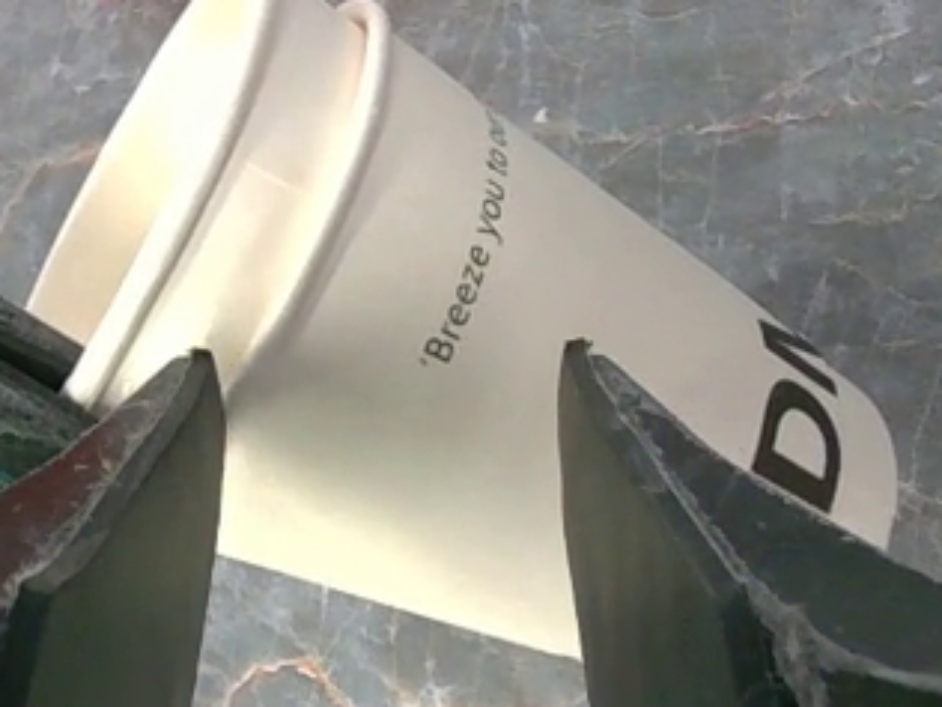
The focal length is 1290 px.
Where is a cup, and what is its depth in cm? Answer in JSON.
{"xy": [332, 231], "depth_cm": 15.2}
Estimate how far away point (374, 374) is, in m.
0.159
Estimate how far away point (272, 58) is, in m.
0.151
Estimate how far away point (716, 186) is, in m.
0.307
